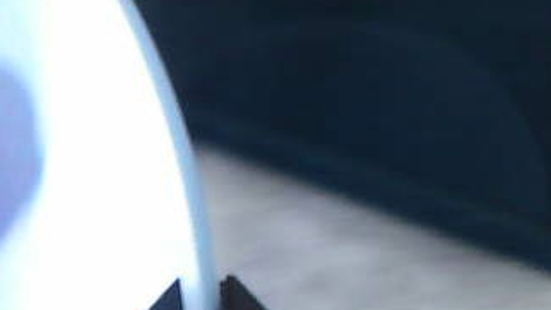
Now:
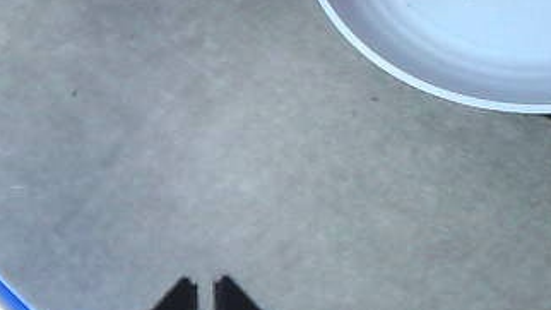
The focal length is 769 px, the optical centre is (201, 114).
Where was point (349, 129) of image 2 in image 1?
out of view
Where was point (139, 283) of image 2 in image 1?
out of view
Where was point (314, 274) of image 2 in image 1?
out of view
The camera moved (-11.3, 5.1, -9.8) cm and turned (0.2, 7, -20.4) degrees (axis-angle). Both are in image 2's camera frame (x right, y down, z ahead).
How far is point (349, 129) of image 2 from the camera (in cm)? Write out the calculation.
Match in image 1: out of view, so can't triangulate
Depth by eye ≈ 34.2 cm
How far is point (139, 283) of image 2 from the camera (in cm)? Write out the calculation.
Match in image 1: out of view, so can't triangulate
Depth by eye ≈ 36.1 cm
